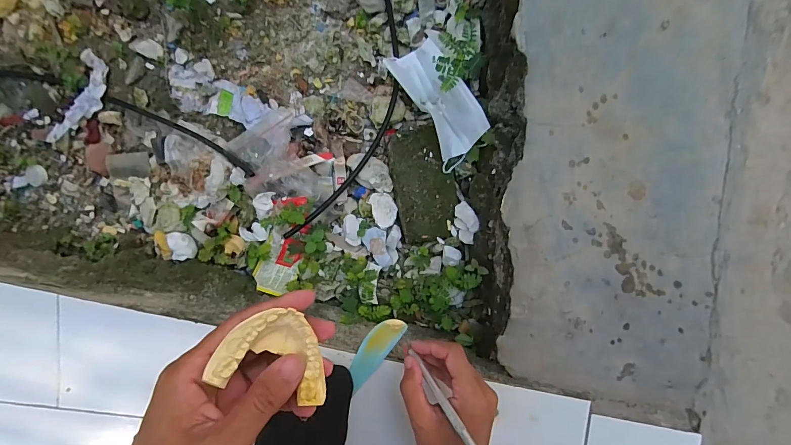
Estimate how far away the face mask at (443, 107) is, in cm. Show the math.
Opposite edges: (404, 55), (465, 155)
Physical size ≈ 16.2 cm
Size in pixels = √((465 − 404)² + (155 − 55)²) = 117 px
Focal length ≈ 370 px
Distance = focal length × physical size ÷ size in pixels = 370 × 16.2 ÷ 117 = 51.2 cm
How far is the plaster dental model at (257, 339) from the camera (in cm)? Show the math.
Opposite edges: (202, 374), (325, 374)
Physical size ≈ 7.3 cm
Size in pixels = 325 − 202 = 123 px
Distance = focal length × physical size ÷ size in pixels = 370 × 7.3 ÷ 123 = 22.0 cm
